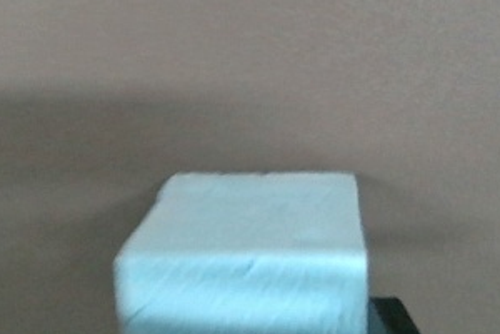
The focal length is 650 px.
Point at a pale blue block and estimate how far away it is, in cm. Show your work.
Pixel: (242, 273)
Edges: (121, 332), (365, 327)
Size in the image = √((365 - 121)² + (332 - 327)²) = 244 px
Physical size ≈ 5.5 cm
Distance = focal length · physical size / size in the image = 650 · 5.5 / 244 = 14.7 cm
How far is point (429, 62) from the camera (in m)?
0.20
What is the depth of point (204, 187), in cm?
19.5
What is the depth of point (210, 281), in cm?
14.2
